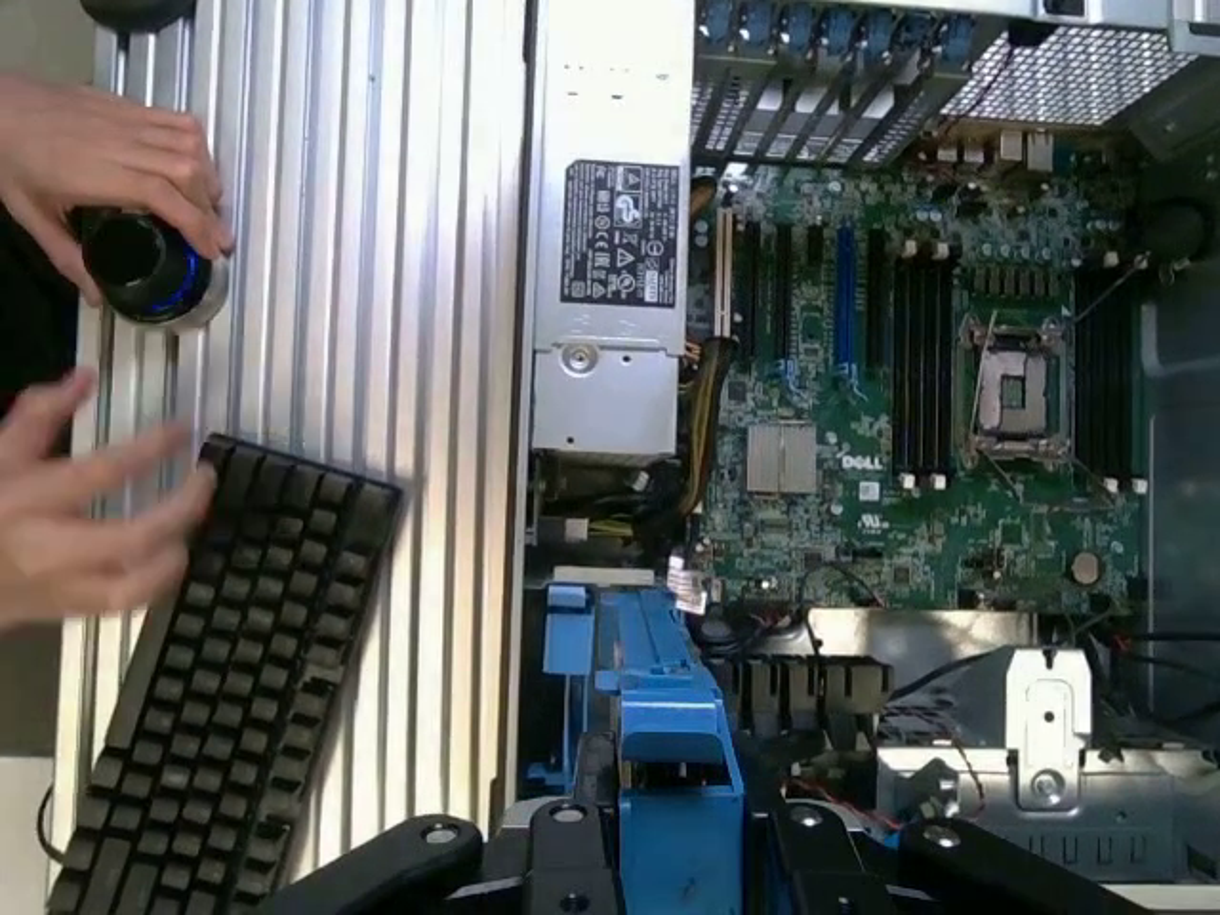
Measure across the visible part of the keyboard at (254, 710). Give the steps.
Real size ≈ 11.8 cm
Opposite edges: (130, 669), (322, 733)
Apparent size = √((322 − 130)² + (733 − 669)²) = 202 px
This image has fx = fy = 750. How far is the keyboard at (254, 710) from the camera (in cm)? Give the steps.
Depth = focal length × real size / apparent size = 750 × 11.8 / 202 = 43.8 cm
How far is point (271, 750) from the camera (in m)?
0.443
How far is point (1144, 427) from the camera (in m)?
0.493
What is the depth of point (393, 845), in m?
0.102
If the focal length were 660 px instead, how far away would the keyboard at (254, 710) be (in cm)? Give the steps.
Depth = focal length × real size / apparent size = 660 × 11.8 / 202 = 38.6 cm
